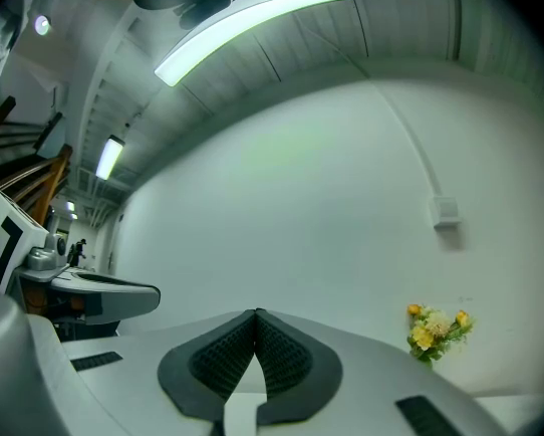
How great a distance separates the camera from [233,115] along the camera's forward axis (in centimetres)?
108.8

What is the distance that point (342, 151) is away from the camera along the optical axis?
1.894 ft

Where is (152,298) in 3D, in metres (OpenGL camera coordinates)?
(-0.104, -0.070, -0.099)

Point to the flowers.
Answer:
(436,333)

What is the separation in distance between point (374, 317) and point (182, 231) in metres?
1.024

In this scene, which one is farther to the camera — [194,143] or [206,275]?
[194,143]

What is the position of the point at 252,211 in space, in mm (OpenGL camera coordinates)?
(-85, 29, -662)

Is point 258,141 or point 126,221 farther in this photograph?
point 126,221

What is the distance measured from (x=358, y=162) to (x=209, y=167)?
2.851ft

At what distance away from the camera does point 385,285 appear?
1.192ft

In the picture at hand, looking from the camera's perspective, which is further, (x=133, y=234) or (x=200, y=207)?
(x=133, y=234)

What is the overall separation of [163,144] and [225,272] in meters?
1.855

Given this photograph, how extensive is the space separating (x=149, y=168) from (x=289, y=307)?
2496 millimetres

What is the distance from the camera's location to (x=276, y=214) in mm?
604

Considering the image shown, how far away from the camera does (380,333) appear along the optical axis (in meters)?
0.316

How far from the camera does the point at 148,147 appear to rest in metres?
1.511

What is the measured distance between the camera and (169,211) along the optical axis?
102.4cm

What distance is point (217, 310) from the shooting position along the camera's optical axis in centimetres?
56.3
